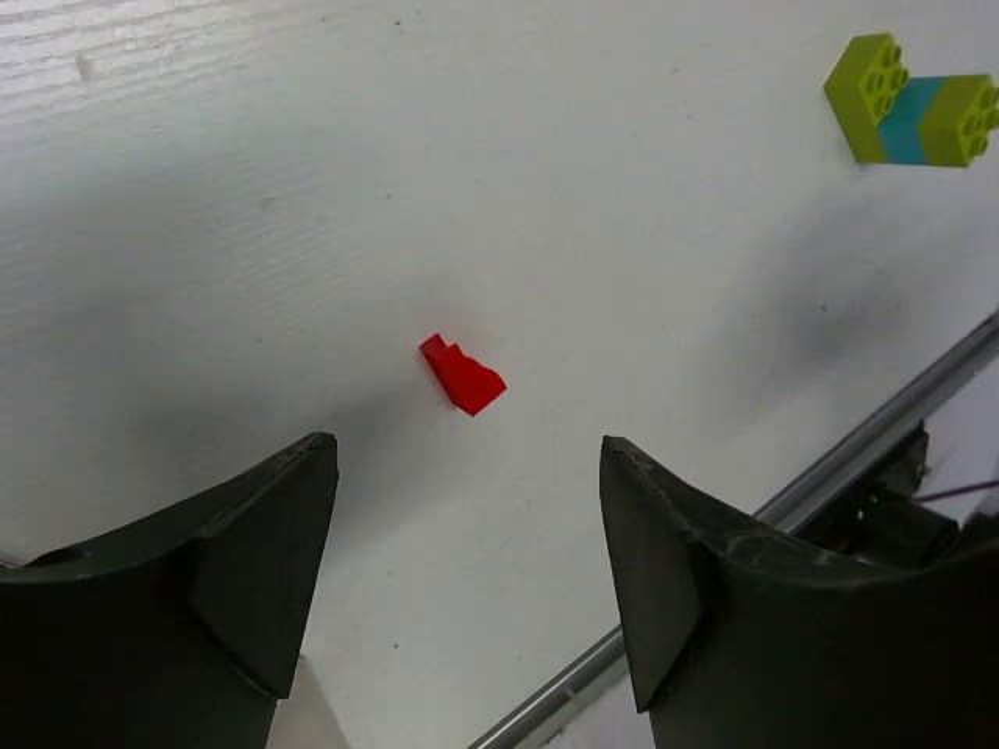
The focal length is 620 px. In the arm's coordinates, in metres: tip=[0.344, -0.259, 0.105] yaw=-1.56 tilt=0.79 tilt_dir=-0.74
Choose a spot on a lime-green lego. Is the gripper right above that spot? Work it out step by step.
Lime-green lego: pixel (962, 116)
Where the gripper would land: (332, 357)
Offset right in the image ≈ 0.302 m
Offset up in the image ≈ 0.087 m
Image right, in the arm's axes = (cos(yaw), sin(yaw)) = (cos(-1.56), sin(-1.56)) = (0.011, -1.000)
Image up, in the arm's axes = (-sin(yaw), cos(yaw)) = (1.000, 0.011)
Move = offset right × image right + offset up × image up = 0.302 × (0.011, -1.000) + 0.087 × (1.000, 0.011) = (0.090, -0.301) m
Target = tip + move = (0.344, -0.259) + (0.090, -0.301) = (0.434, -0.560) m
Distance to move = √(0.090² + (-0.301)²) = 0.314 m
Lined up (within 0.02 m)? 0.314 ≥ 0.02, so no
